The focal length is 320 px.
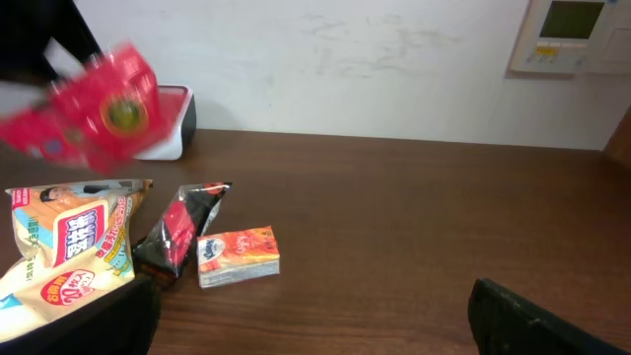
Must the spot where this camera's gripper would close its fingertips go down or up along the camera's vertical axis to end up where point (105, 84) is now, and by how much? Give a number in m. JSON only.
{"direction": "up", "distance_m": 0.093}

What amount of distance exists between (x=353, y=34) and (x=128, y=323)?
1.828 ft

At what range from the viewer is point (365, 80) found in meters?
0.587

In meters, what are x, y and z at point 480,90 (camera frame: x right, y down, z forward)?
(0.314, -0.161, 0.594)

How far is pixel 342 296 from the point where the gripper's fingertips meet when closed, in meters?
0.219

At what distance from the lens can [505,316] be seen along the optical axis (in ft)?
0.256

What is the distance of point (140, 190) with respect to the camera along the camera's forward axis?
13.47 inches

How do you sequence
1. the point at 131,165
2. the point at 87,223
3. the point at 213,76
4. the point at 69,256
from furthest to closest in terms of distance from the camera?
1. the point at 213,76
2. the point at 131,165
3. the point at 87,223
4. the point at 69,256

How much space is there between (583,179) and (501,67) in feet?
0.771

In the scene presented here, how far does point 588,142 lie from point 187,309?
2.578 feet

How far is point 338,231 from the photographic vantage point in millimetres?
381

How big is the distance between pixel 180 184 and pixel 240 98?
0.227 metres

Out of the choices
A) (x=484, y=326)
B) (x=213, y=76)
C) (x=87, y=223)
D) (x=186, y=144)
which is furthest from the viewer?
(x=213, y=76)

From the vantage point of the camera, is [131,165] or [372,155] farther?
[372,155]

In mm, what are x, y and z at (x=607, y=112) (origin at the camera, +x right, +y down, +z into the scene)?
(571, -123, 613)

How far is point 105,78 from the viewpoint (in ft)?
0.655

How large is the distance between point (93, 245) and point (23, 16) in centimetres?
18.6

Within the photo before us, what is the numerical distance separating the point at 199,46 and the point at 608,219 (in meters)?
0.677

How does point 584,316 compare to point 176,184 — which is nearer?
point 584,316

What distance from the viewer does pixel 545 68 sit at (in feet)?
1.875

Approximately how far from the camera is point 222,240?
1.029 ft

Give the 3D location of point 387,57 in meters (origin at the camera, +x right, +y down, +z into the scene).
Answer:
(0.134, -0.210, 0.566)

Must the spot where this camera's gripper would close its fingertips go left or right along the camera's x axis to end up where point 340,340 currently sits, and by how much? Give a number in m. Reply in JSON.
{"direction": "right", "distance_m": 0.023}

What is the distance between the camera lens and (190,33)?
548 millimetres

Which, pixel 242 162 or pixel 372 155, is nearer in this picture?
pixel 242 162

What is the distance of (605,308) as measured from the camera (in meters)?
0.300

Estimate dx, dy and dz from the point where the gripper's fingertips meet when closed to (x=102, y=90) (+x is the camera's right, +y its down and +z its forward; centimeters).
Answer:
(-13.3, -8.9, 10.6)
